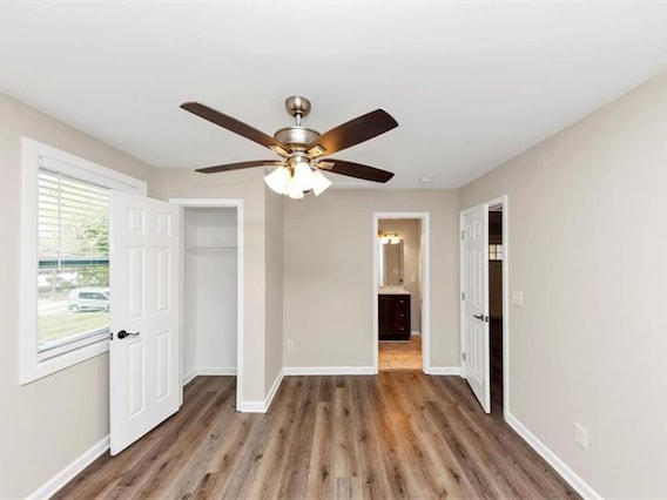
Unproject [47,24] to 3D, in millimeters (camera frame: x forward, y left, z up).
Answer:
(1245, 1092, 864)

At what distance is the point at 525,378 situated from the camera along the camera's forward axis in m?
2.66

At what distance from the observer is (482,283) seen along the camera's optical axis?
3314mm

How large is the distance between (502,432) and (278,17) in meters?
3.35

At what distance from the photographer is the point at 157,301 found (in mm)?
2872

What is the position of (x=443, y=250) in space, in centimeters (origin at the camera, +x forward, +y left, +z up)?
(419, -145, -1)

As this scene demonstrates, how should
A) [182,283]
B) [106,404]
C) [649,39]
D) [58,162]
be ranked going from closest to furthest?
1. [649,39]
2. [58,162]
3. [106,404]
4. [182,283]

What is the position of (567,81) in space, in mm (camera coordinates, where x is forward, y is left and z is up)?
(1606, -1187, 852)

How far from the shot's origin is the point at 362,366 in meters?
4.17

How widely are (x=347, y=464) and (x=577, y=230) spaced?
229cm

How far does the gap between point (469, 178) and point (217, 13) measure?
10.3 ft

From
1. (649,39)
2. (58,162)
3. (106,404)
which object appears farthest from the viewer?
(106,404)

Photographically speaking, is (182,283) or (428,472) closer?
(428,472)

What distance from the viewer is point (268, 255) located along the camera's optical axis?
11.0 ft

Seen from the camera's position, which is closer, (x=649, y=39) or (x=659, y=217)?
(x=649, y=39)

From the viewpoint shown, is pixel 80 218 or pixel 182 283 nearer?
pixel 80 218

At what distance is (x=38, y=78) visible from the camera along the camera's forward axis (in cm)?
163

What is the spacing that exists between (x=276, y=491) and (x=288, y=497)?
10 cm

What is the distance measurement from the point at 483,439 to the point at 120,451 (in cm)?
290

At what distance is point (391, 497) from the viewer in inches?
79.9

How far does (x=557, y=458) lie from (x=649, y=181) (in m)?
1.95

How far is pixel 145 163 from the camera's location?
304cm

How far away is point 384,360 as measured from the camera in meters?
4.67
